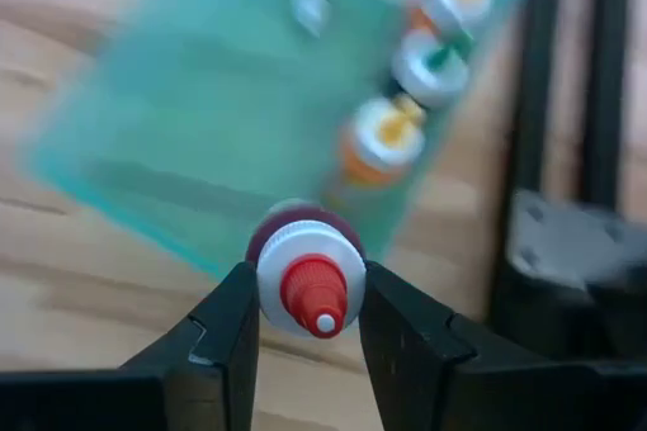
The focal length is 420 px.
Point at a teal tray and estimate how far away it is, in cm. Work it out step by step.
Pixel: (216, 128)
Endpoints: (117, 33), (335, 159)
Size in the image = sqrt((335 - 117)^2 + (159 - 33)^2) = 252 px
Real size: about 17.6 cm
Distance = focal length * real size / size in the image = 420 * 17.6 / 252 = 29.3 cm
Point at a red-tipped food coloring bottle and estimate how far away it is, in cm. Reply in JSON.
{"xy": [308, 284], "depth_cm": 9.1}
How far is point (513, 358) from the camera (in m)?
0.062
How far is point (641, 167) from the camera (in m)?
0.305
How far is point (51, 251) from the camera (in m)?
0.258
